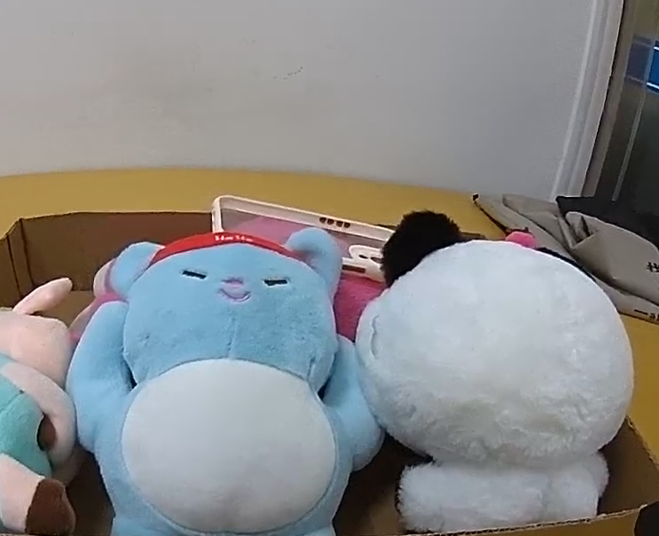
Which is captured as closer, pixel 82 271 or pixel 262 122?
pixel 82 271

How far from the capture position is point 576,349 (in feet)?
0.82

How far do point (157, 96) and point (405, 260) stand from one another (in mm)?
627

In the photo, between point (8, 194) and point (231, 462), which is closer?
point (231, 462)

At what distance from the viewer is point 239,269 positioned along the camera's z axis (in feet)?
0.86

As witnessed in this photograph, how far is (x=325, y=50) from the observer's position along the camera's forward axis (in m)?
0.82

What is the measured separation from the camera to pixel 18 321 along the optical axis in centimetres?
25.4

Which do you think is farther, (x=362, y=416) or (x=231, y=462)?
(x=362, y=416)

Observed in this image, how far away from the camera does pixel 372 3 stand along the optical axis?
31.56 inches

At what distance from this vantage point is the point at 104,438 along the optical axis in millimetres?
219

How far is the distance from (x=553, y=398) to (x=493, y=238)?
1.884ft

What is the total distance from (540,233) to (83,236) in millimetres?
623

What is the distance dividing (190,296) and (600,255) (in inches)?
24.78

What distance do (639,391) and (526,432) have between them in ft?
1.10

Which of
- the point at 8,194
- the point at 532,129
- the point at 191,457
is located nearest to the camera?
the point at 191,457

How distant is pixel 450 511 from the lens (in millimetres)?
252

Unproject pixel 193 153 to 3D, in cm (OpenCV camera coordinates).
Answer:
(-20.7, -18.9, 84.5)

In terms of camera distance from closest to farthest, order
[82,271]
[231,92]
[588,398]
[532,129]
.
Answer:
[588,398] → [82,271] → [231,92] → [532,129]

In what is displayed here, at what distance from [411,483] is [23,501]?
0.19 m

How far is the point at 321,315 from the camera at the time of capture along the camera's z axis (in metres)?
0.27

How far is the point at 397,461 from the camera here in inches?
12.99

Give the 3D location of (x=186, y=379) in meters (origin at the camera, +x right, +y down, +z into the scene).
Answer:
(-0.059, 0.046, 0.218)

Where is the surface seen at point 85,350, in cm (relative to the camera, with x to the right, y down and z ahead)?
(-12.2, 3.8, 25.3)
